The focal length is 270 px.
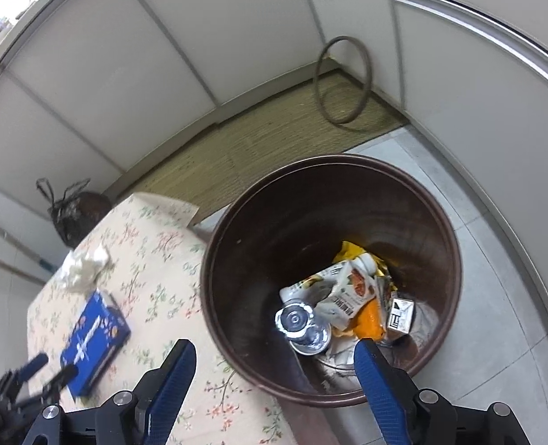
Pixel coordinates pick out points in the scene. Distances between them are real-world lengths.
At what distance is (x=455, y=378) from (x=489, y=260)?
24.0 centimetres

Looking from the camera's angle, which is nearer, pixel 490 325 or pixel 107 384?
pixel 107 384

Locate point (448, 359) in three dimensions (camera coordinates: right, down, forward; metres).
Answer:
(0.309, 0.224, 0.361)

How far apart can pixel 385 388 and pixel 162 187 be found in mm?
895

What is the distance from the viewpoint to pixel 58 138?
2.094ft

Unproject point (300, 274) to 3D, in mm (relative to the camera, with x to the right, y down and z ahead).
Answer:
(45, 86, 450)

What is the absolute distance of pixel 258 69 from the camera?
0.76 m

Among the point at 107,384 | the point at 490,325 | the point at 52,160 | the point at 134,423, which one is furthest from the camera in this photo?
the point at 52,160

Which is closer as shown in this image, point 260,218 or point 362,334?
point 260,218

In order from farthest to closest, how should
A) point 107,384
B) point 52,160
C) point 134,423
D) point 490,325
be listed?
point 52,160 > point 490,325 > point 107,384 > point 134,423

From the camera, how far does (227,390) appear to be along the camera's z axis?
231 mm

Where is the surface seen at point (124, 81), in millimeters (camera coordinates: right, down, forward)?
(-420, -428, 625)

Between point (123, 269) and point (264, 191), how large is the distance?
9.91 inches

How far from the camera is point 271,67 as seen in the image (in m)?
0.77

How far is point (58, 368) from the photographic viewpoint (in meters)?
0.34

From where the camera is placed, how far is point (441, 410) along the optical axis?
0.05m

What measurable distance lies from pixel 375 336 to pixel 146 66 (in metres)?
0.85

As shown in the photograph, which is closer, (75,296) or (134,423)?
(134,423)

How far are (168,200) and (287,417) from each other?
432 millimetres

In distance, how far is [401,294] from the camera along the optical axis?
40.1 cm

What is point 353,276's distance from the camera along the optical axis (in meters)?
0.38

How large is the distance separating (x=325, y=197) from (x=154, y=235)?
0.25m

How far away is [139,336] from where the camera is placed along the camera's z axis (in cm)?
30.4
